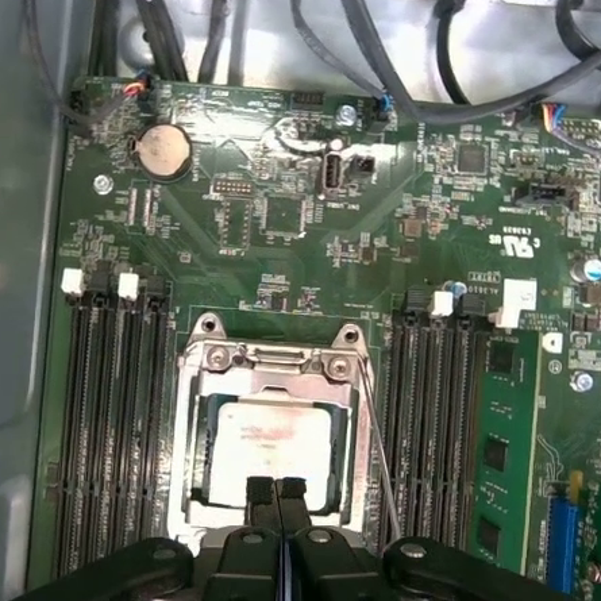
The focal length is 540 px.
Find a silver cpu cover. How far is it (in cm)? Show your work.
Pixel: (274, 409)
Edge pixels: (175, 428), (370, 442)
Apparent size = sqrt((370 - 175)**2 + (442 - 428)**2) = 196 px
Real size ~ 7.5 cm
Distance = focal length * real size / apparent size = 540 * 7.5 / 196 = 20.7 cm
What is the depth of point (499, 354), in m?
0.19
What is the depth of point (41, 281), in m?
0.20
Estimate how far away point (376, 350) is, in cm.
21.0
